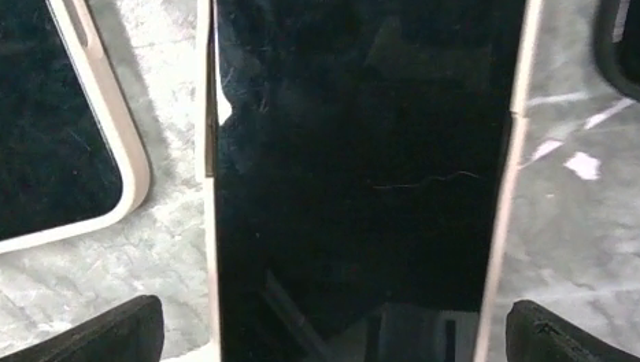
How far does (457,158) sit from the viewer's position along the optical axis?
0.14 meters

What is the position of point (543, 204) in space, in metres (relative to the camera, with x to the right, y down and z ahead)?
(0.058, 0.006, 0.151)

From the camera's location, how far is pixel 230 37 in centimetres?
14.2

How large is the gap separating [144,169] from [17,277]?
2.37 inches

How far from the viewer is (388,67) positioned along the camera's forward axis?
139mm

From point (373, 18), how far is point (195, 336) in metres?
0.11

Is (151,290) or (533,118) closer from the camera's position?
(533,118)

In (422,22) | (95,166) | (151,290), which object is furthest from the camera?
(151,290)

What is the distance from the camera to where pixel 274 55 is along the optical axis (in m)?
0.14

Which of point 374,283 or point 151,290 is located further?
point 151,290

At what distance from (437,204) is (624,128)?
4.9 centimetres

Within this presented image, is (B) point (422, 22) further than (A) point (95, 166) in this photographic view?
No

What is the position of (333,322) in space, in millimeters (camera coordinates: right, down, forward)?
(4, 39, 159)

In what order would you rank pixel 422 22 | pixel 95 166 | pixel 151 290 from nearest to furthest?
pixel 422 22 < pixel 95 166 < pixel 151 290

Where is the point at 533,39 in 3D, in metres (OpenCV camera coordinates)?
(0.047, -0.031, 0.131)

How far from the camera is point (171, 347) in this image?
7.16 inches

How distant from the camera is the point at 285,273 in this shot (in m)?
0.16

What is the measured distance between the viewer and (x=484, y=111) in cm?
13.7

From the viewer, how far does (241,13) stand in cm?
14.0

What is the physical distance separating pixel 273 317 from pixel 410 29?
0.08 m

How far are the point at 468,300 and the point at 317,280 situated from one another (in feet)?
0.13

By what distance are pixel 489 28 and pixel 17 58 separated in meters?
0.11

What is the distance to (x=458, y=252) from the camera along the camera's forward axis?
5.84 inches
